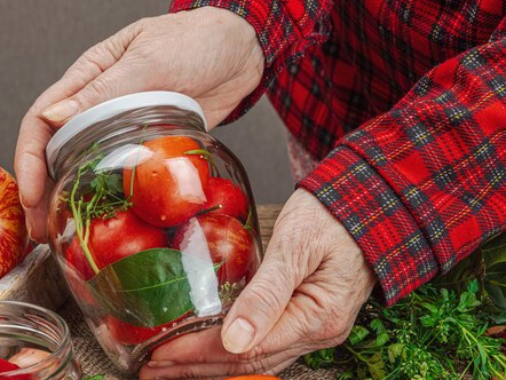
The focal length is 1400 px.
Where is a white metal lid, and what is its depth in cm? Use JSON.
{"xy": [115, 111], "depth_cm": 72.1}
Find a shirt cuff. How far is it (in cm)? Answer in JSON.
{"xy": [374, 221], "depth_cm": 72.3}
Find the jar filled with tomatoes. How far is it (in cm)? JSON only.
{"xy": [149, 222], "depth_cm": 70.2}
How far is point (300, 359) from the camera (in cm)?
75.7
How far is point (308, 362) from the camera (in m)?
0.746
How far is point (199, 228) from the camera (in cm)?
70.5
